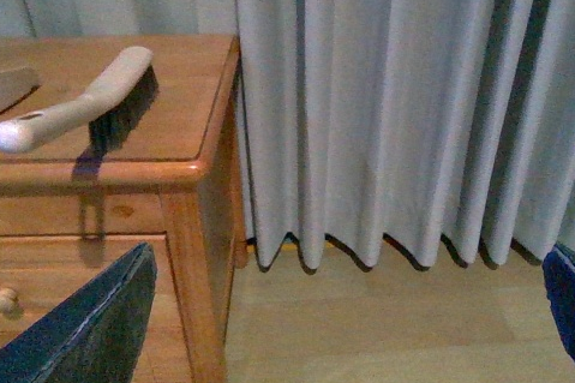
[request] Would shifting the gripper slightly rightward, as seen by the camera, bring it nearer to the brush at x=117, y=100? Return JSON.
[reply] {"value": "no"}
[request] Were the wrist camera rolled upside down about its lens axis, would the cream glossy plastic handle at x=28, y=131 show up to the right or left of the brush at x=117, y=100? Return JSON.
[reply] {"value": "right"}
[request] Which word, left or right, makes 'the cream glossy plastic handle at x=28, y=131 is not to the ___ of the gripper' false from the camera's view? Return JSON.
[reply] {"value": "left"}
